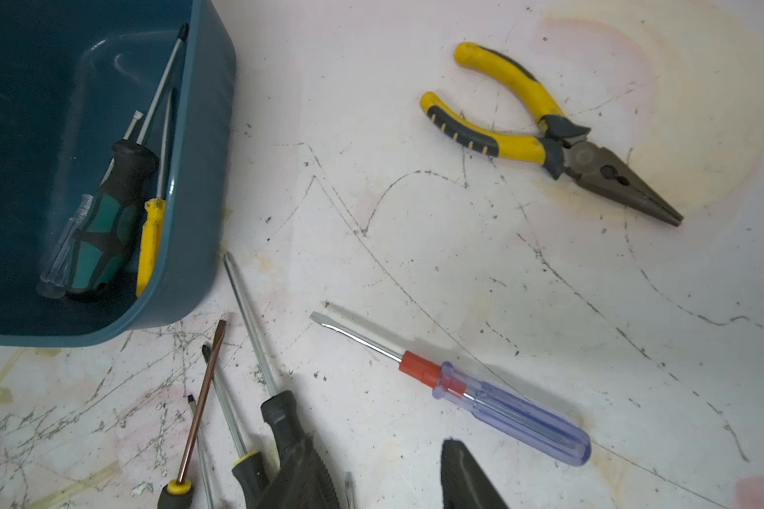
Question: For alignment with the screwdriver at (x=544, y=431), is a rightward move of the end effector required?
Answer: Yes.

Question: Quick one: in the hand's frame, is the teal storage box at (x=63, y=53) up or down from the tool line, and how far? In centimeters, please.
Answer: 11.7 cm up.

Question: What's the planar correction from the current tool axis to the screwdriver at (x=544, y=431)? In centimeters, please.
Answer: 8.6 cm right, then 5.6 cm down.

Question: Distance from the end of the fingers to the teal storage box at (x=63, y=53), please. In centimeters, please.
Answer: Around 36.8 cm.

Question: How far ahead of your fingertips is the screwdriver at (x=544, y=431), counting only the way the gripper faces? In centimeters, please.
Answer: Around 5.6 cm.

